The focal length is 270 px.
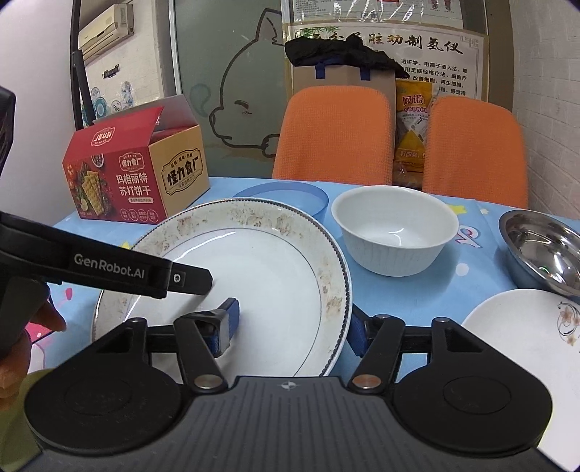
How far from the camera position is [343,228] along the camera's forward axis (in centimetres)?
20.3

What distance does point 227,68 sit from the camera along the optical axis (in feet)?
4.009

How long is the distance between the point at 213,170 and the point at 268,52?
77.9 centimetres

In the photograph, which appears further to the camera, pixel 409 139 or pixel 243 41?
pixel 243 41

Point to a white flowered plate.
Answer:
[526, 334]

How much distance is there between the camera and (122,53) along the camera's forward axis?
4.332 ft

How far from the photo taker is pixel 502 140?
1.946 feet

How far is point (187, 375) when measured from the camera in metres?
0.056

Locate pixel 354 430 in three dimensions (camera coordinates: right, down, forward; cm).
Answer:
(1.2, 3.7, 4.1)

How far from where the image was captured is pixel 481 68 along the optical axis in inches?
31.08

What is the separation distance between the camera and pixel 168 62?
1.296 meters

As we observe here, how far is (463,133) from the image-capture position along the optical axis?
0.634m

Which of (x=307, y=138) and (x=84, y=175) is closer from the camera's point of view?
(x=84, y=175)

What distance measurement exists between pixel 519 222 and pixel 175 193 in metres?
0.412

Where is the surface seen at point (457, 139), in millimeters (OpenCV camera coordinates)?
(484, -283, 644)

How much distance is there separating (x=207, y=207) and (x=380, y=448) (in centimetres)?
18.0

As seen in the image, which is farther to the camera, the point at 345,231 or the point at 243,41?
the point at 243,41

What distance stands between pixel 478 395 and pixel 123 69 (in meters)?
2.212

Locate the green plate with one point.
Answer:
[25,381]
